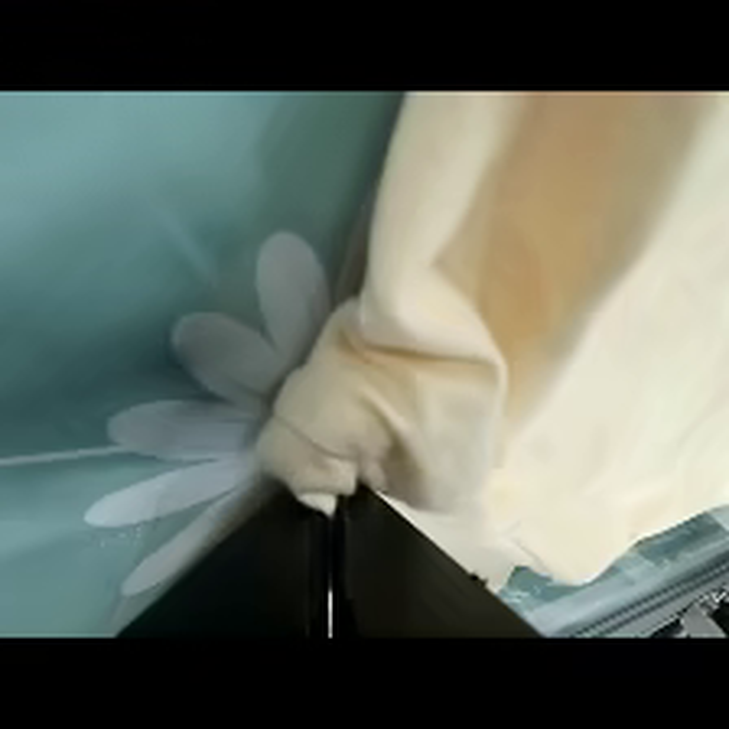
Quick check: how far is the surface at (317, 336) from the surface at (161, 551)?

About 60 mm apart.

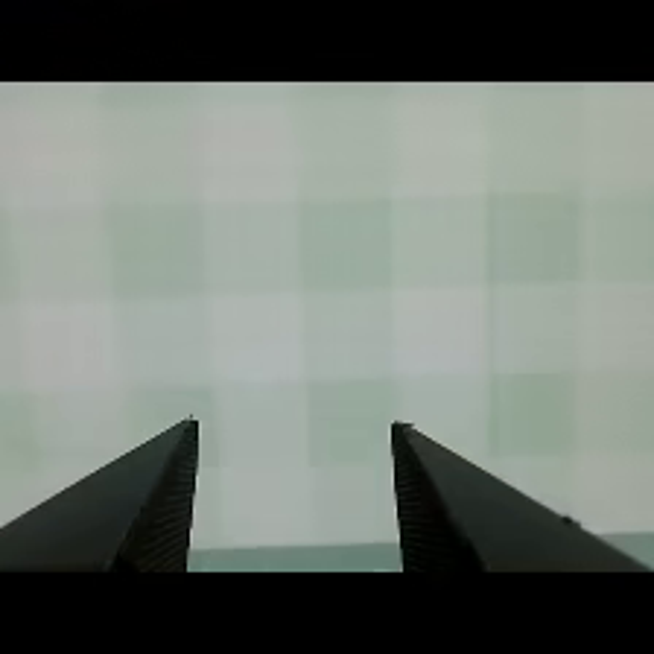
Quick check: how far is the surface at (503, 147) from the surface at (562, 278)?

About 60 mm apart.

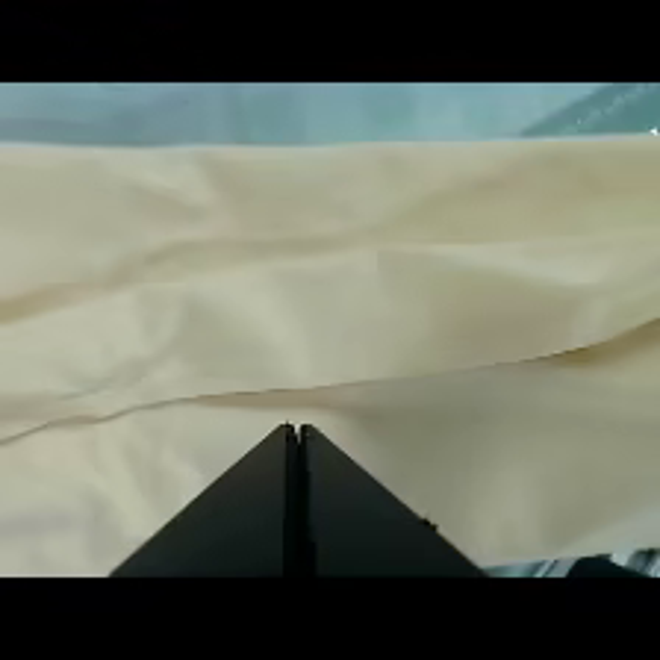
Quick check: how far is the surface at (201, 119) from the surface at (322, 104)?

About 68 mm apart.

